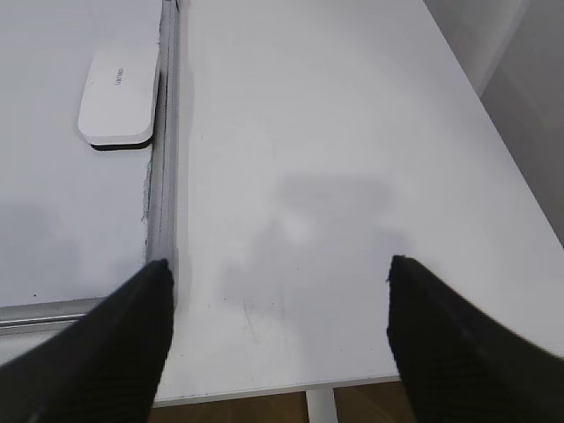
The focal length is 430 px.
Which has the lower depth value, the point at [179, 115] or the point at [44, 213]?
The point at [44, 213].

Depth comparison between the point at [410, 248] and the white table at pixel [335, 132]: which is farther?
The more distant is the white table at pixel [335, 132].

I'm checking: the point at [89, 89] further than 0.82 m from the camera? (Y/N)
N

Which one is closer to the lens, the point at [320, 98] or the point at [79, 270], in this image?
Pretty sure it's the point at [79, 270].

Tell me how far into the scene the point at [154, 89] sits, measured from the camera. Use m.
0.42 m or so.

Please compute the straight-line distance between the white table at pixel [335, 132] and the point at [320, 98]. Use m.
roughly 0.05 m

